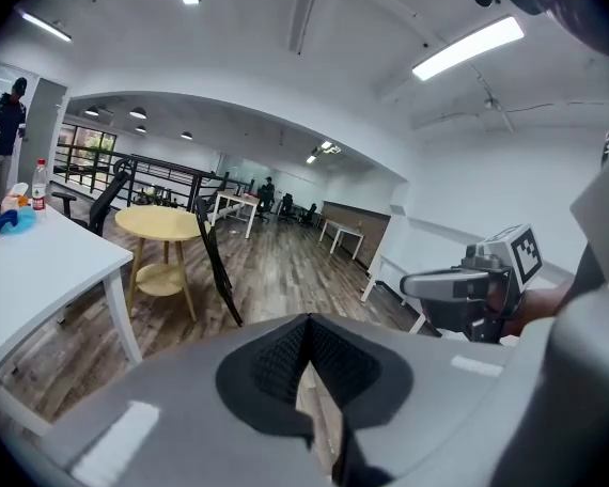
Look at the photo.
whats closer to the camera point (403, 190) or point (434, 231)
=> point (434, 231)
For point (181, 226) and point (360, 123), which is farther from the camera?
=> point (360, 123)
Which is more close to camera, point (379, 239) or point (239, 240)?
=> point (239, 240)
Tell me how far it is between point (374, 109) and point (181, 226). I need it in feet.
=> 11 feet
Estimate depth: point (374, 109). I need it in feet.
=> 7 feet
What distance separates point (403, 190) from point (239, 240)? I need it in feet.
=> 11 feet
